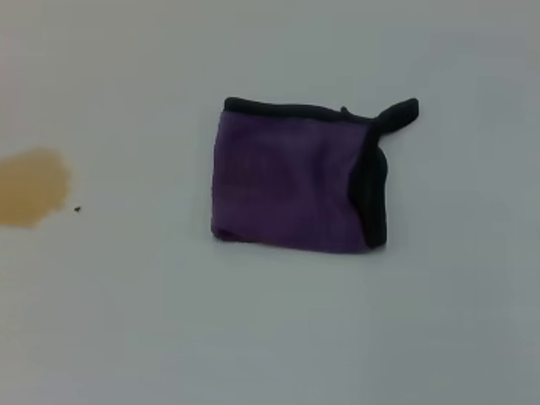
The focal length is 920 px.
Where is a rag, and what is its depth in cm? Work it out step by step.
Position in the image: (293, 181)
Endpoints: (213, 175), (386, 176)
Apparent size = √((386 - 213)² + (176 - 175)²) = 173 px
Physical size ≈ 11.4 cm
Depth = focal length × physical size / apparent size = 920 × 11.4 / 173 = 60.6 cm
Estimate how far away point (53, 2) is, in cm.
69.3
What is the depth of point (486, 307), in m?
0.566
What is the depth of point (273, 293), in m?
0.567
